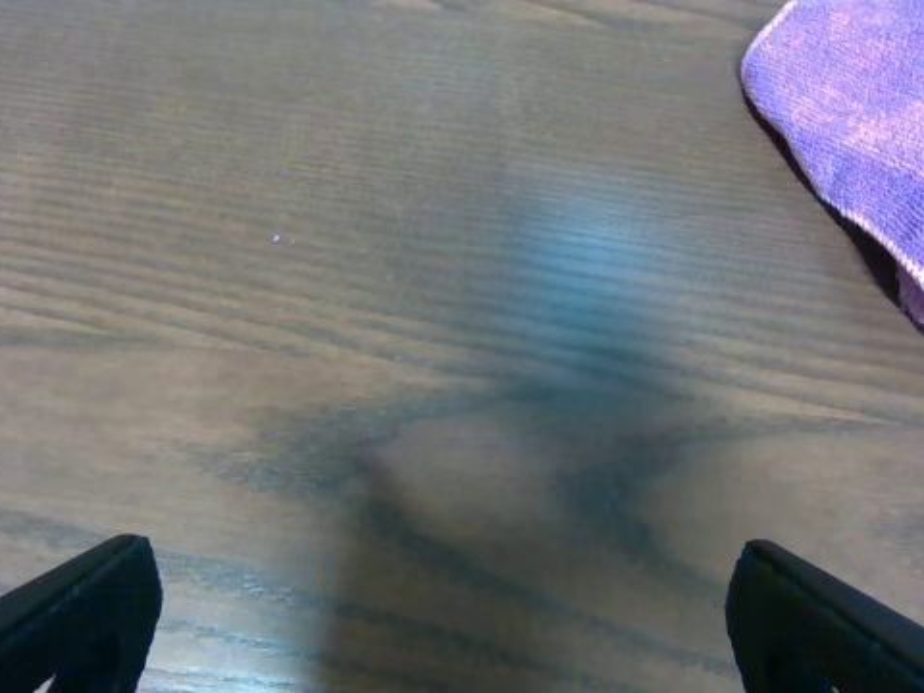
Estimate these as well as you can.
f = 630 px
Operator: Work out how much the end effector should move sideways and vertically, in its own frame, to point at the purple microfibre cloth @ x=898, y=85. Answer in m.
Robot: right: 0.180 m; up: 0.058 m
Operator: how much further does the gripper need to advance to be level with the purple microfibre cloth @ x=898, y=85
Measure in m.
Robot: 0.192 m
